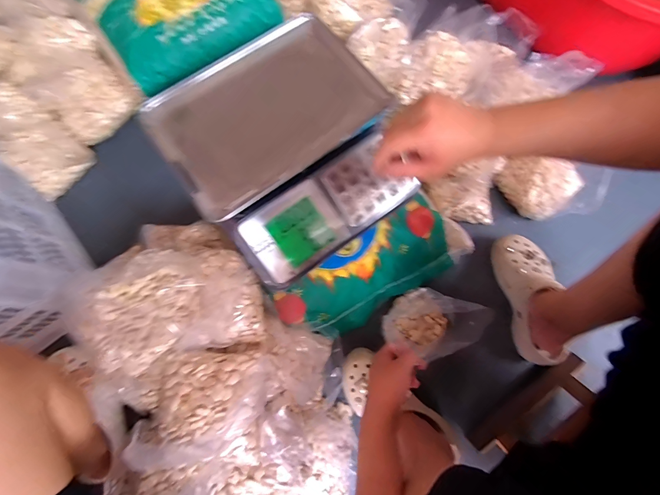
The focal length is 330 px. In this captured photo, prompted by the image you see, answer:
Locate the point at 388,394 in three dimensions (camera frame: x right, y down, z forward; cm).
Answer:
(8.1, 20.2, 44.9)

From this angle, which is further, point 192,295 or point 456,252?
point 456,252

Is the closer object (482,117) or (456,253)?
(482,117)

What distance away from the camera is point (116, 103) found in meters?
0.756

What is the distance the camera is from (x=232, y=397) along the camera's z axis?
1.631 feet

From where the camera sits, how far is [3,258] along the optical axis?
52.9 centimetres

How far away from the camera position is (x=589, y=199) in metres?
0.624

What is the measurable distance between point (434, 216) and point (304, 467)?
1.558ft

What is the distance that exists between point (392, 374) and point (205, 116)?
0.476 m

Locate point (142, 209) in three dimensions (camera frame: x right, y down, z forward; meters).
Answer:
(-0.433, -0.088, 0.774)

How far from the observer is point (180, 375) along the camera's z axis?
50.5 centimetres

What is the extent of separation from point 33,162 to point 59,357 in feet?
1.301

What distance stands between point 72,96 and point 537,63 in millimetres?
962

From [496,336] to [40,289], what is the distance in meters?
0.893

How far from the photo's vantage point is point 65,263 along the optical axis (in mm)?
668

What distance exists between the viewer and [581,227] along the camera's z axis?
968mm

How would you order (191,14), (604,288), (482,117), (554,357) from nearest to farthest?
(482,117) < (604,288) < (554,357) < (191,14)

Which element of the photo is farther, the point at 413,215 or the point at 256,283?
the point at 413,215

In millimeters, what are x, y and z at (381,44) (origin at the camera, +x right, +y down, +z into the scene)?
(108, -419, 681)

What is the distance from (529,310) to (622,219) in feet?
1.765

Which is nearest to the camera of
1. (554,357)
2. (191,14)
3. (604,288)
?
(604,288)

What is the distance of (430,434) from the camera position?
0.546m

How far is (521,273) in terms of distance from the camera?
0.639 metres
